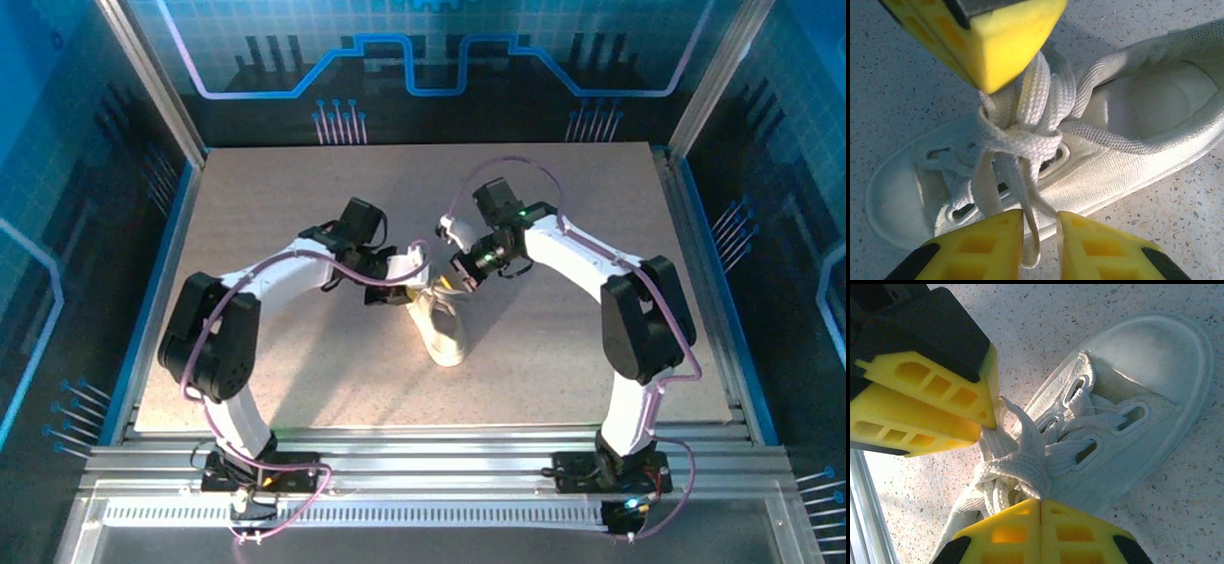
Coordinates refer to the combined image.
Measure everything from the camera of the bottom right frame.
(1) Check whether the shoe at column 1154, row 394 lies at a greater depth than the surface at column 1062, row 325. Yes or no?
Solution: No.
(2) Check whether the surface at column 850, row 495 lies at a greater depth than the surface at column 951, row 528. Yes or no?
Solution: Yes.
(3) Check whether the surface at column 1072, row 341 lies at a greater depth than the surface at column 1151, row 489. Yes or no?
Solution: Yes.
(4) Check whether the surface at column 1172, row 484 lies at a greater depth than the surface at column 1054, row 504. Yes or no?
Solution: Yes.
